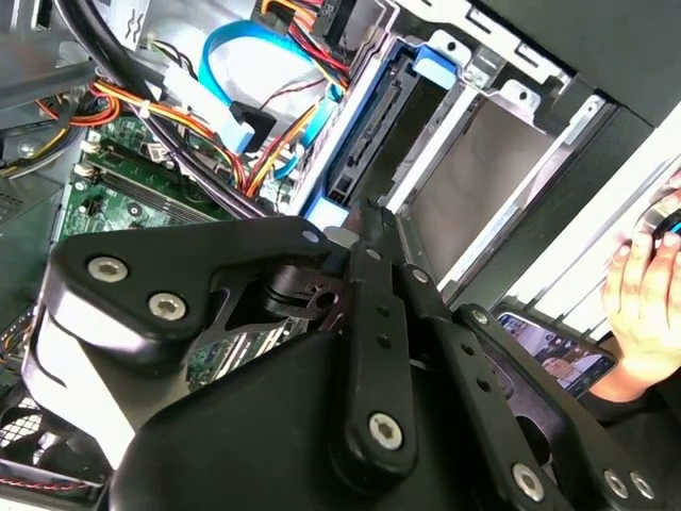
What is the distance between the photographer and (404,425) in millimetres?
67

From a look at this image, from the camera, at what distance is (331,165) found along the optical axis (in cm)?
19.5

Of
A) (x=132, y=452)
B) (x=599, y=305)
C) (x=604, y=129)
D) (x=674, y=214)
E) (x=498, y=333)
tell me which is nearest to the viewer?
(x=132, y=452)

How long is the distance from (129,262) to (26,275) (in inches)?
14.02

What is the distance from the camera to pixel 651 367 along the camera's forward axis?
1.416 feet

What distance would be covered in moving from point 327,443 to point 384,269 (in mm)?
58

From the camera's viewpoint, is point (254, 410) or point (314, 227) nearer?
point (254, 410)

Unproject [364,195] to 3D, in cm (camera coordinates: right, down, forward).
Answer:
(1.1, -2.6, 19.2)

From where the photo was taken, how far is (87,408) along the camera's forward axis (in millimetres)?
71

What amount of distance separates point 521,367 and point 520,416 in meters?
0.013

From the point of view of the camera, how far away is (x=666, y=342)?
1.229 ft

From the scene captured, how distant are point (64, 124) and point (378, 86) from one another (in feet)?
0.698

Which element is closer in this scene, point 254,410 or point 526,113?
point 254,410

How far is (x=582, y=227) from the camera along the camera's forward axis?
1.232 feet

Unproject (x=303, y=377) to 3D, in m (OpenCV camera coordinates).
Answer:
(-0.007, 0.023, 0.077)

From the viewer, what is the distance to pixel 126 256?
7.7 centimetres

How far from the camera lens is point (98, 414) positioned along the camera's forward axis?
0.226 ft

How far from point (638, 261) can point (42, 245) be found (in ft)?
1.689

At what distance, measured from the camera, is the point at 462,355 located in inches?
3.63

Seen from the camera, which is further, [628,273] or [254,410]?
[628,273]

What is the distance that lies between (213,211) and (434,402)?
0.857ft

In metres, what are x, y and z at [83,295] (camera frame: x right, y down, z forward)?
(-0.040, 0.007, 0.066)

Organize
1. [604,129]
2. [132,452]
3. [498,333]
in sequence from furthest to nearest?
[604,129]
[498,333]
[132,452]
